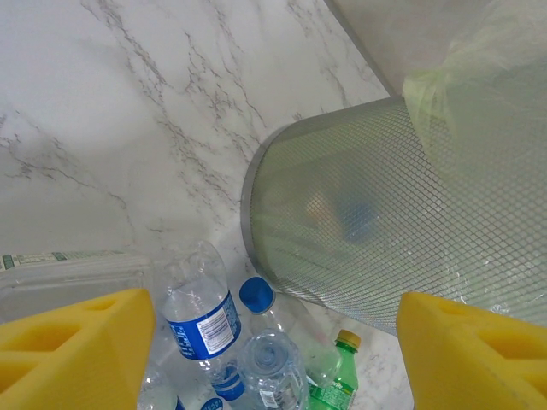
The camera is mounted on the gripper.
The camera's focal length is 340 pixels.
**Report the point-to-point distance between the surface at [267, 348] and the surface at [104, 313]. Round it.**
Roughly 22 cm.

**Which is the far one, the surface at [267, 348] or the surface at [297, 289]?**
Farther: the surface at [297, 289]

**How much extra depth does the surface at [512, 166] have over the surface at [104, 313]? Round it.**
Around 9 cm, I think.

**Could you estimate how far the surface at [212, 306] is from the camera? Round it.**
About 26 cm from the camera.

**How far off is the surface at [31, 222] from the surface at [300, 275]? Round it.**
About 21 cm.

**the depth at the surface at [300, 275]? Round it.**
Roughly 31 cm.

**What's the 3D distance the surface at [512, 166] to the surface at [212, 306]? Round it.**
~22 cm

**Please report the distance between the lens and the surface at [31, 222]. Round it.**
Its depth is about 23 cm.

